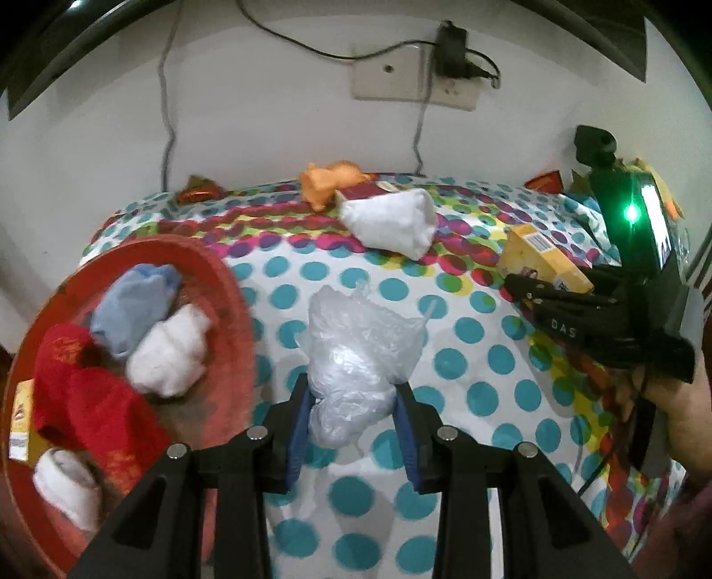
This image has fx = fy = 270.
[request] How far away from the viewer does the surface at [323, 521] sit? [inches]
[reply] 4.4 in.
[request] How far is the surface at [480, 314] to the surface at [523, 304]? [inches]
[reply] 2.0 in.
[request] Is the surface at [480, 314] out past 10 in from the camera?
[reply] No.
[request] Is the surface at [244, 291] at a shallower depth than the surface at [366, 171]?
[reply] Yes.
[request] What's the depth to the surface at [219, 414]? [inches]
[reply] 5.9 in.
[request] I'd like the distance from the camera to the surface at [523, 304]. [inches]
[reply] 8.1 in.
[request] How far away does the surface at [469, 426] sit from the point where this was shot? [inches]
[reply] 5.7 in.
